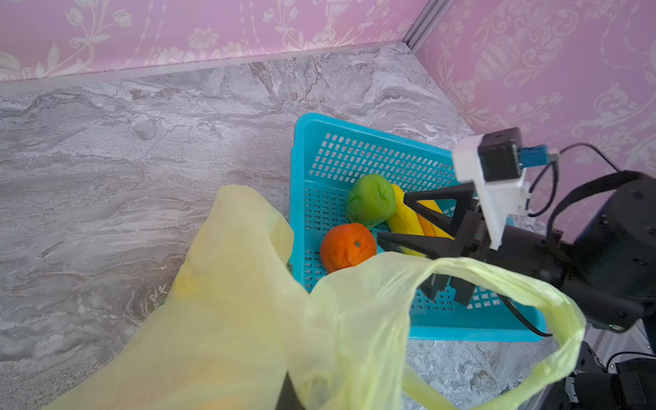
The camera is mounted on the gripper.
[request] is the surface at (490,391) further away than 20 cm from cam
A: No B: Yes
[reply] B
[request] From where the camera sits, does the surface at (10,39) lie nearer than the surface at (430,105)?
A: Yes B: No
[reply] A
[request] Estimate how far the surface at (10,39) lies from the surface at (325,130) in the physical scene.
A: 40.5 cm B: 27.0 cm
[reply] A
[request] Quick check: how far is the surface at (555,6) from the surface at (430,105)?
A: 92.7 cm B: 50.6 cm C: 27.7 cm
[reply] C
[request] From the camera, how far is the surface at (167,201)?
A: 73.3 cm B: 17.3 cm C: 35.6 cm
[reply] C
